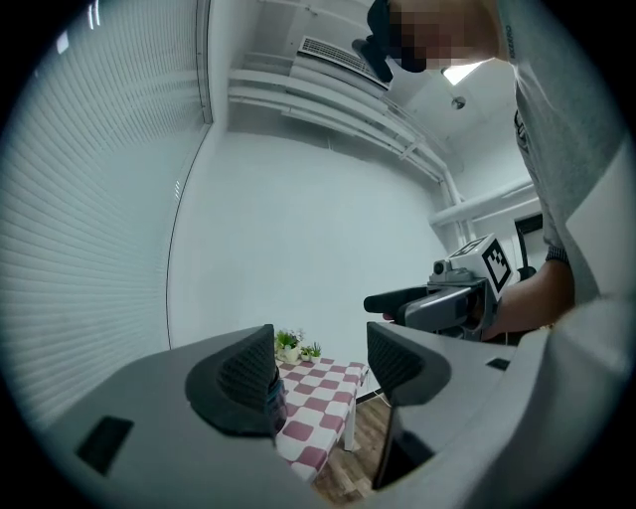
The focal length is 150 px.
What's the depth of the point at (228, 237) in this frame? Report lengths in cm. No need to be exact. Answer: Looks like 95 cm.
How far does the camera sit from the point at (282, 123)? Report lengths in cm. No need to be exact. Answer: Roughly 129 cm from the viewpoint.
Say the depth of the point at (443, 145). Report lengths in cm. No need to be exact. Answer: 160 cm from the camera.
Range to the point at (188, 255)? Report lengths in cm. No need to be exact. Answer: It's roughly 78 cm from the lens.
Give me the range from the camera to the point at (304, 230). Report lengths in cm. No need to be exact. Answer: Approximately 116 cm.
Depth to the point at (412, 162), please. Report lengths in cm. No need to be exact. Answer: Depth: 162 cm.
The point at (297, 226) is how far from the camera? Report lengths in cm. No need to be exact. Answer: Depth: 115 cm.
